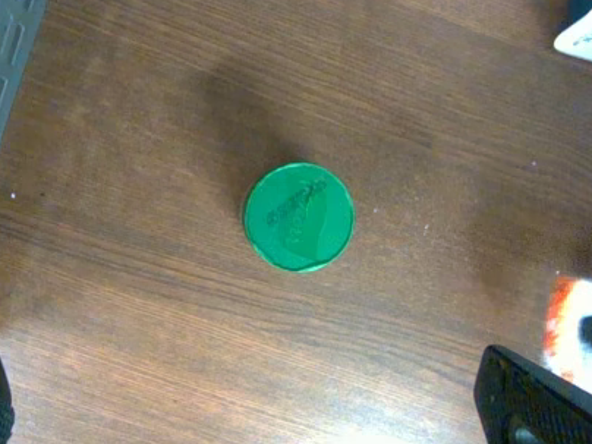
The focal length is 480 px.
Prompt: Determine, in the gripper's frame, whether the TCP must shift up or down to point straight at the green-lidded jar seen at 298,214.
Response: It's down.

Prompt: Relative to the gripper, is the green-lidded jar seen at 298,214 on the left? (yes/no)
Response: no

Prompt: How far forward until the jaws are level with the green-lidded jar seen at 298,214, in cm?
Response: It's 18.5 centimetres.

